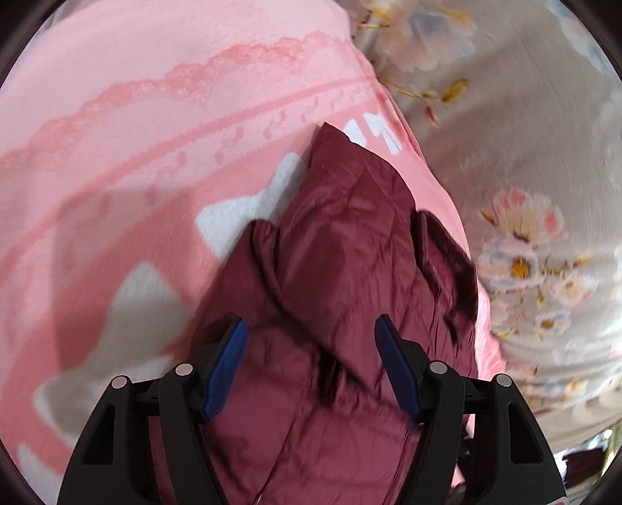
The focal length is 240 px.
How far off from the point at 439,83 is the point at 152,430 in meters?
0.56

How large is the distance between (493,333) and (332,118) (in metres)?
0.87

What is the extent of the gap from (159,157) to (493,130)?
1.614 feet

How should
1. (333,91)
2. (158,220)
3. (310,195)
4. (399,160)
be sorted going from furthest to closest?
(399,160) → (333,91) → (310,195) → (158,220)

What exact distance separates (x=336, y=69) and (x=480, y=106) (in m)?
0.27

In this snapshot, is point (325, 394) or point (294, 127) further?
point (294, 127)

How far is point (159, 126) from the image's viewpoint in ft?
0.39

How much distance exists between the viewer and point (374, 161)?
27.0 cm

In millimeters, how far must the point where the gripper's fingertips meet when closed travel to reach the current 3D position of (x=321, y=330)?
14

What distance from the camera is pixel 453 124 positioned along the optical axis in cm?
34.3

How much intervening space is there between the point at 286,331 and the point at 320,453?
0.310 ft

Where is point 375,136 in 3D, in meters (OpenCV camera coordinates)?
(0.097, -0.189, 0.321)

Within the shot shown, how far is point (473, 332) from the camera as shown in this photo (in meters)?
0.41

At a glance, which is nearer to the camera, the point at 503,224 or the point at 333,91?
the point at 333,91

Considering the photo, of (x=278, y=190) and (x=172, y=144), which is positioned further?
(x=278, y=190)

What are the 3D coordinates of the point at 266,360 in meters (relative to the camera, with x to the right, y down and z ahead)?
(-0.026, 0.057, 0.128)

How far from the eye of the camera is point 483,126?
304 mm

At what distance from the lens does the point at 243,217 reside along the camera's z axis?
15.2 cm

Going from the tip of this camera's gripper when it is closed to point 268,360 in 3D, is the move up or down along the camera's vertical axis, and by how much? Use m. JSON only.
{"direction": "down", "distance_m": 0.022}

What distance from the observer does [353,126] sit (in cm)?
28.3

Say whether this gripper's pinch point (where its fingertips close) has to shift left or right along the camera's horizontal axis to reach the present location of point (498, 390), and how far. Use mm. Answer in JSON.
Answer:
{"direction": "right", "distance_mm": 65}

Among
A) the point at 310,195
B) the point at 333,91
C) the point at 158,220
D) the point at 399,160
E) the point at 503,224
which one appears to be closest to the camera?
the point at 158,220

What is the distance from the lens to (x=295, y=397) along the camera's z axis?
13.3 centimetres

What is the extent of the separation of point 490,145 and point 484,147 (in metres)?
0.01

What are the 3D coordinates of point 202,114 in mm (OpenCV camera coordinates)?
(-84, -112, 144)

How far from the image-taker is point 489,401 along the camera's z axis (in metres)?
0.06

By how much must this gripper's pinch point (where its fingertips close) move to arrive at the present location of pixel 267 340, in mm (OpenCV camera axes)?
(-25, 11, 1)
